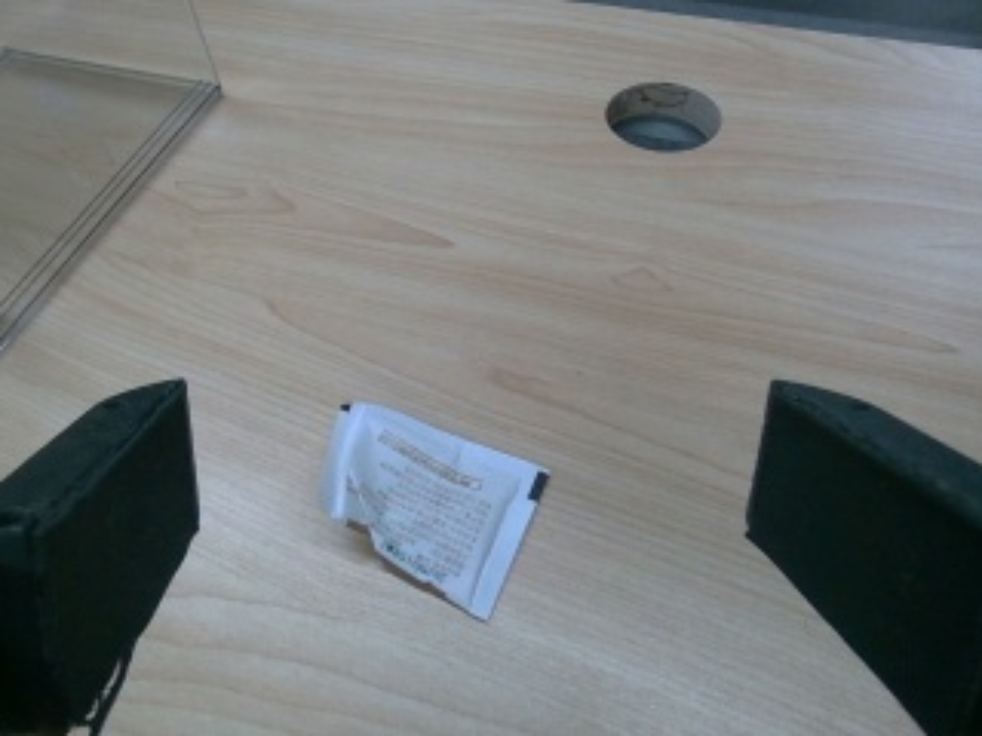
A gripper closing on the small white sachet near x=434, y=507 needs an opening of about sixty-two millimetres.
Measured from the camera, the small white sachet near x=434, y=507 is one hundred ninety-eight millimetres away.
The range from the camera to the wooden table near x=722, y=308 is two hundred thirty-six millimetres.
